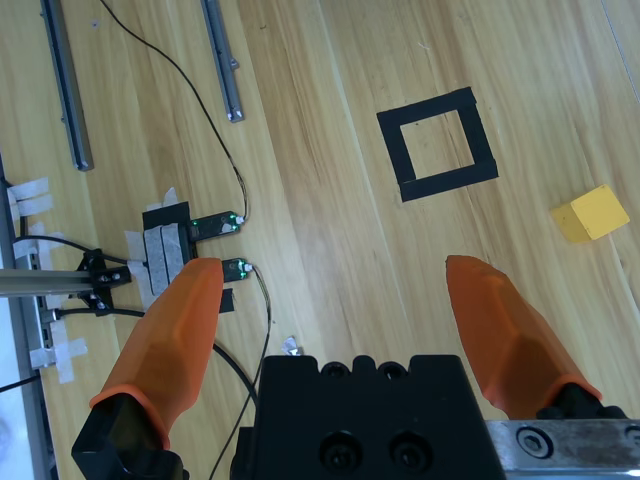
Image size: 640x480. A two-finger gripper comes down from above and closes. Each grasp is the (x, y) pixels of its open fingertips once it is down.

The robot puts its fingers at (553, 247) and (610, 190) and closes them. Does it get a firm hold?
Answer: Yes

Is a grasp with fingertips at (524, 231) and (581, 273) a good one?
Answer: No

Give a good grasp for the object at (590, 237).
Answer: [[570, 249], [578, 183]]

